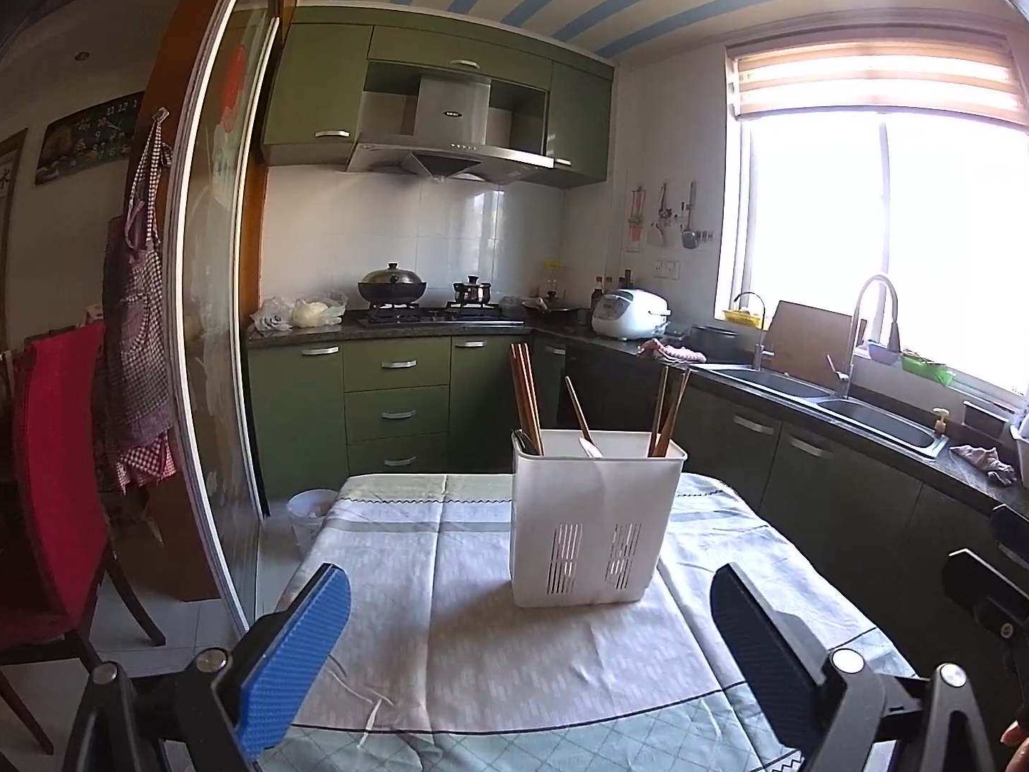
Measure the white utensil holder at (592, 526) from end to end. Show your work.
Actual size ≈ 16.3 cm
Endpoints: (596, 602), (598, 431)
Apparent size = √((598 − 596)² + (602 − 431)²) = 171 px
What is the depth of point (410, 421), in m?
1.874
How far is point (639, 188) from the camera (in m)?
1.950
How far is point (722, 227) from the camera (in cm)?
159.4
